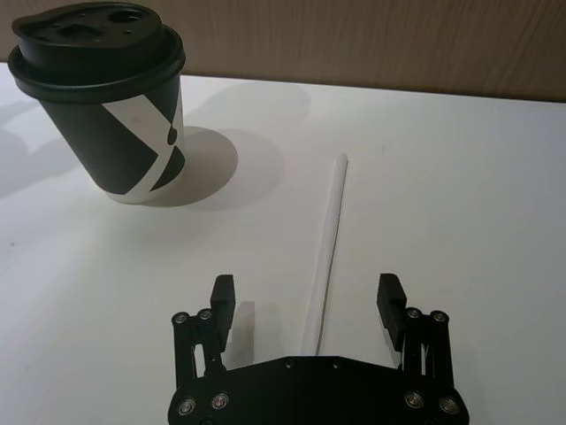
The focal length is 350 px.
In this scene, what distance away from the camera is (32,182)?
25.4 centimetres

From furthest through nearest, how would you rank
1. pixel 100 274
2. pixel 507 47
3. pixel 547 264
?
pixel 507 47, pixel 547 264, pixel 100 274

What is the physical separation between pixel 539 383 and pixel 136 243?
0.24 m

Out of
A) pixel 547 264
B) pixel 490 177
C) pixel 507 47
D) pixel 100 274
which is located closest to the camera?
pixel 100 274

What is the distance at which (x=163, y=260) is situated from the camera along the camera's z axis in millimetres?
217

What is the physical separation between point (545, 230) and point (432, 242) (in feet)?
0.30

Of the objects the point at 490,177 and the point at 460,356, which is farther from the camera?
the point at 490,177

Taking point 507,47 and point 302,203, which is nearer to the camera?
point 302,203

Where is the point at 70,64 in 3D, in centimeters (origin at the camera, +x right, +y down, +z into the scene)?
(-10.4, -7.2, 16.7)

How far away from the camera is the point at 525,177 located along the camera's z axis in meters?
0.29

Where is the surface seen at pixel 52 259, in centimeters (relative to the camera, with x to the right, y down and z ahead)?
(-14.4, 2.9, 21.3)

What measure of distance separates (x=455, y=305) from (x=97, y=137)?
9.03 inches

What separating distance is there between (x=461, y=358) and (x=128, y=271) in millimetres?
197

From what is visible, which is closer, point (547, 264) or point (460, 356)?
point (460, 356)

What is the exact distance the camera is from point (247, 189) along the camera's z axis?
0.26 m

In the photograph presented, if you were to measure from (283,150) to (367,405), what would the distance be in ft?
0.72

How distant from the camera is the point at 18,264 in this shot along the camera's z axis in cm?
21.0

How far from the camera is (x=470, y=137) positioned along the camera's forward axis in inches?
12.74

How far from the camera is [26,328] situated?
0.18 m

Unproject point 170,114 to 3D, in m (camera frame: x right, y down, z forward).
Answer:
(-0.069, -0.059, 0.208)

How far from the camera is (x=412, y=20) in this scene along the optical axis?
314 millimetres

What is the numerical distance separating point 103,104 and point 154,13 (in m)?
0.07

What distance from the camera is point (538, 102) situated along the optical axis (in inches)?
14.38
